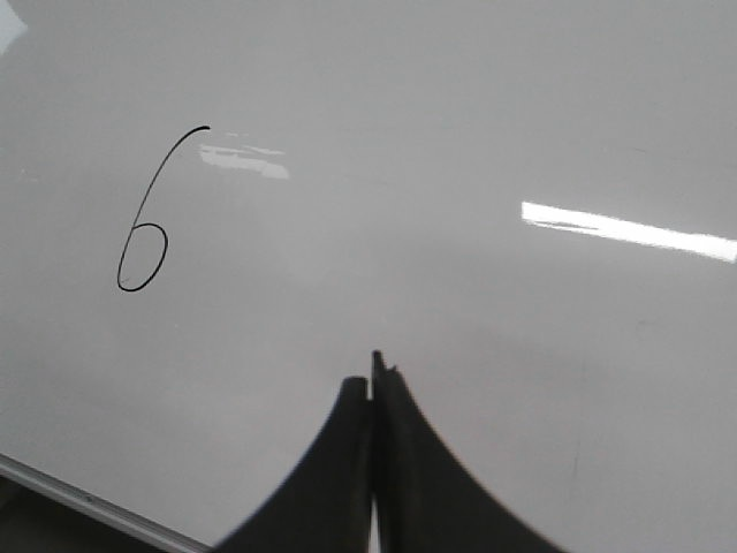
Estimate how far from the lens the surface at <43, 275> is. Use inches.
The surface at <43, 275> sits about 19.4 in away.
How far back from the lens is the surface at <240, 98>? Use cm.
The surface at <240, 98> sits about 42.3 cm away.
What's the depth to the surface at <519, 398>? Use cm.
It's 35.9 cm away.
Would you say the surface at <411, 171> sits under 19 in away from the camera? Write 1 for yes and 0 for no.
1
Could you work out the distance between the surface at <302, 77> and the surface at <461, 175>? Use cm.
13.6 cm or so.
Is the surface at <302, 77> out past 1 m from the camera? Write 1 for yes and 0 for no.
0
